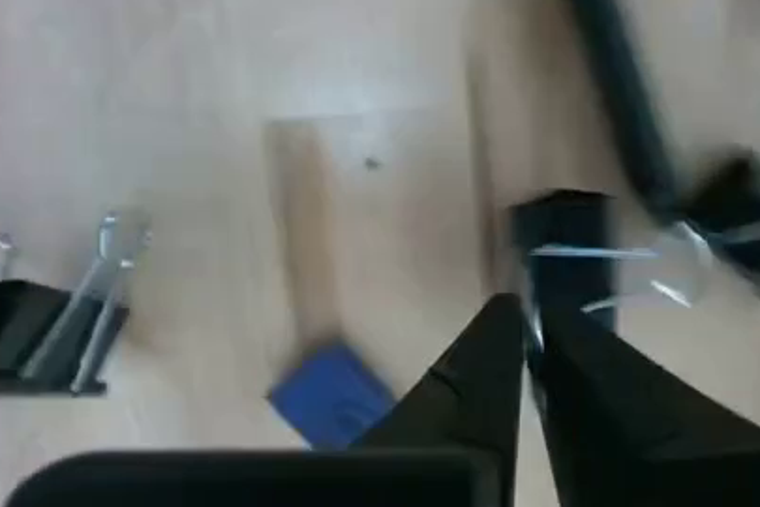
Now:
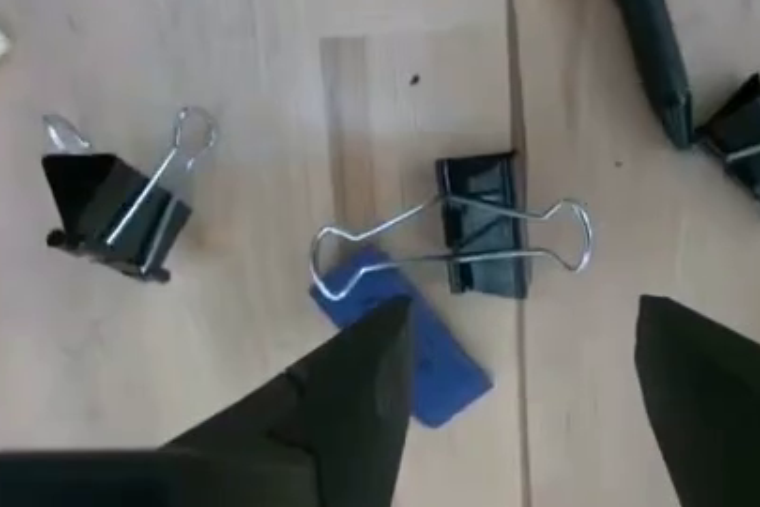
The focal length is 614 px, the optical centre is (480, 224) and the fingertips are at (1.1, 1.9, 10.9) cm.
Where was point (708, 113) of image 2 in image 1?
[693, 194]
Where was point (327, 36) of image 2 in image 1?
[273, 118]
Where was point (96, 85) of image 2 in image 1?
[14, 180]
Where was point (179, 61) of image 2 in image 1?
[106, 149]
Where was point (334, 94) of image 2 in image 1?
[284, 180]
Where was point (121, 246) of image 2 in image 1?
[48, 371]
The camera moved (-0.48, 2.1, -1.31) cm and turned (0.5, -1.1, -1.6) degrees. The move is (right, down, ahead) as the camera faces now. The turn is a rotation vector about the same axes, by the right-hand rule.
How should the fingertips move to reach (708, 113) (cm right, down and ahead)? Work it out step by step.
In image 1: (693, 194)
Lens distortion: small
Corrected for the turn = (693, 194) rotated by (-0.5, 1.1, 1.6) degrees = (707, 205)
Shift in y = 205 - 113 = 92 px
Pixels from centre = 205 - 224 = -19 px
Depth = (focal length * move down - pixels from centre * move ahead) / shift = (614 * 2.1 - (-19) * (-1.31)) / 92 = (1289.4 - 24.89) / 92 = 1264.51 / 92 = 13.7 cm
Right of the camera = (x - centre x) * depth / focal length = (708 - 480) * 13.7 / 614 = 5.1 cm
Down from the camera = (y - centre y) * depth / focal length = (113 - 224) * 13.7 / 614 = -2.5 cm
From the fingertips = (right, down, depth) - fingertips = (5.1, -2.5, 13.7) - (1.1, 1.9, 10.9) = (4.0, -4.4, 2.8) cm
Would closing now pinch that exact spot? no
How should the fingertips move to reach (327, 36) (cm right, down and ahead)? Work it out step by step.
In image 1: (273, 118)
Lens distortion: small
Corrected for the turn = (273, 118) rotated by (-0.5, 1.1, 1.6) degrees = (289, 119)
Shift in y = 119 - 36 = 83 px
Pixels from centre = 119 - 224 = -105 px
Depth = (focal length * move down - pixels from centre * move ahead) / shift = (614 * 2.1 - (-105) * (-1.31)) / 83 = (1289.4 - 137.55) / 83 = 1151.85 / 83 = 13.9 cm
Right of the camera = (x - centre x) * depth / focal length = (327 - 480) * 13.9 / 614 = -3.5 cm
Down from the camera = (y - centre y) * depth / focal length = (36 - 224) * 13.9 / 614 = -4.3 cm
From the fingertips = (right, down, depth) - fingertips = (-3.5, -4.3, 13.9) - (1.1, 1.9, 10.9) = (-4.6, -6.2, 3.0) cm
Would closing now pinch that exact spot? no
